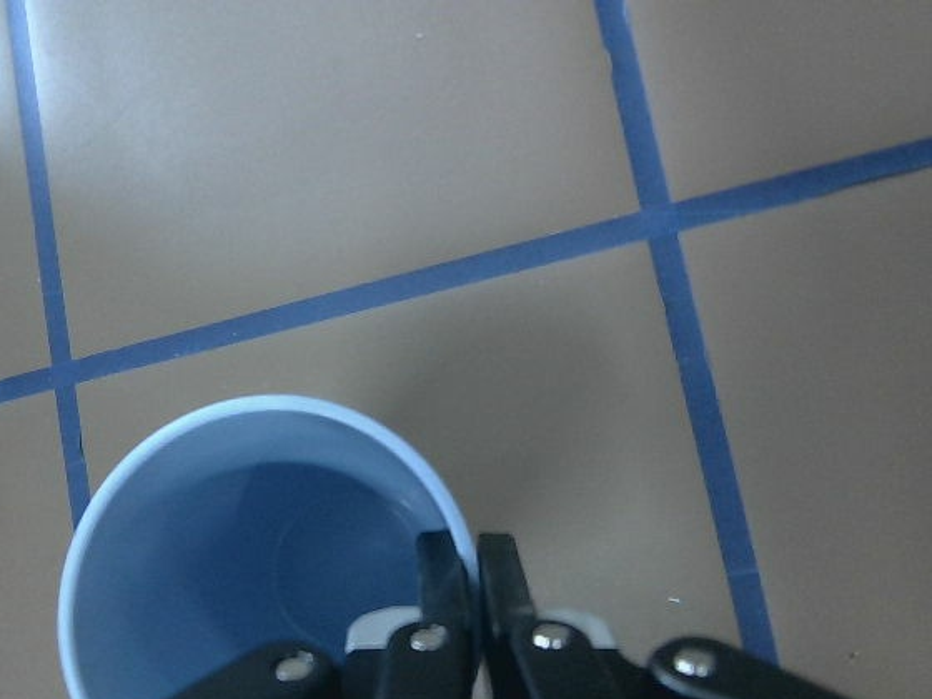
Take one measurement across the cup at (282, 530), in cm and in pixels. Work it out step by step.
Physical size ≈ 8.5 cm
Edges: (59, 602), (439, 480)
Apparent size = √((439 − 59)² + (602 − 480)²) = 399 px
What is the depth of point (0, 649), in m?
0.318
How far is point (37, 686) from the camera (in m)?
0.312
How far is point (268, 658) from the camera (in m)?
0.110
